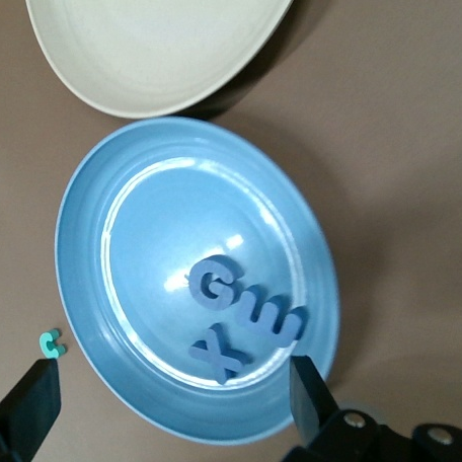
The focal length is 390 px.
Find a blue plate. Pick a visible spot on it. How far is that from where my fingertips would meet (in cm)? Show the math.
Where the fingertips would meet: pixel (176, 363), depth ≈ 16.4 cm
Blue plate: pixel (130, 310), depth ≈ 28.2 cm
Forward = object depth - fingertip depth = 28.2 - 16.4 = 11.8 cm
Right of the fingertips ≈ -4.1 cm
Down from the fingertips ≈ 0.5 cm
Distance = sqrt(forward^2 + right^2 + down^2) = sqrt(11.8^2 + (-4.1)^2 + 0.5^2) = 12.5 cm
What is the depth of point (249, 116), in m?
0.218
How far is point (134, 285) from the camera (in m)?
0.276
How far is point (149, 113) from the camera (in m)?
0.217
